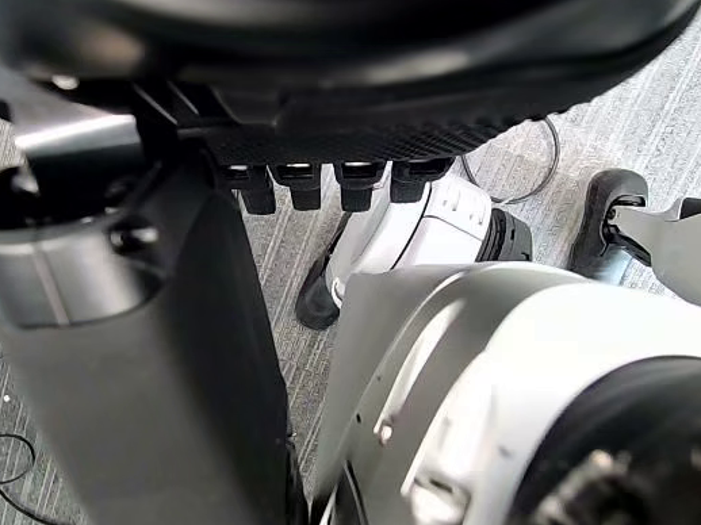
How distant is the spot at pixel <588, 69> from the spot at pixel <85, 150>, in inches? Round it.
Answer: About 2 inches.
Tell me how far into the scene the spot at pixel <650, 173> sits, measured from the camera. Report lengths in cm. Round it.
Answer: About 61 centimeters.
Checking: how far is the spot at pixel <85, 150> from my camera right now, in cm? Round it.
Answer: About 5 centimeters.
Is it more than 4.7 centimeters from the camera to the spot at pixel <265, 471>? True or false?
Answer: True.
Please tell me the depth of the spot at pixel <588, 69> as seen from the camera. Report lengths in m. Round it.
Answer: About 0.05 meters.
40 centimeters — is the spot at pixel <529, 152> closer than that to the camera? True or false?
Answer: False.
